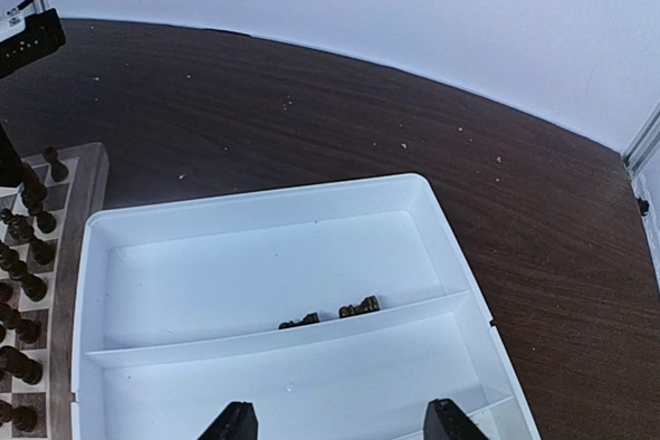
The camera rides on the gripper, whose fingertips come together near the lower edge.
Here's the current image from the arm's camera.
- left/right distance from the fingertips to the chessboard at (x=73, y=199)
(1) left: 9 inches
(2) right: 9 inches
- (1) left: 9 inches
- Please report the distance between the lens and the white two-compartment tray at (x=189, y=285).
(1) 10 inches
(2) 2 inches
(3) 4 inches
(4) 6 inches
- (1) 10 inches
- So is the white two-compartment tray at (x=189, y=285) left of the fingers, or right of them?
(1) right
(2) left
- (2) left
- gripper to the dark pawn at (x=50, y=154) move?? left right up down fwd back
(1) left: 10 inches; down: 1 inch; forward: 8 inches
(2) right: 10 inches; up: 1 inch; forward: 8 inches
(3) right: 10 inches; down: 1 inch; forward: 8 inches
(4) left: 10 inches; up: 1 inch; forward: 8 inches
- (4) left: 10 inches; up: 1 inch; forward: 8 inches
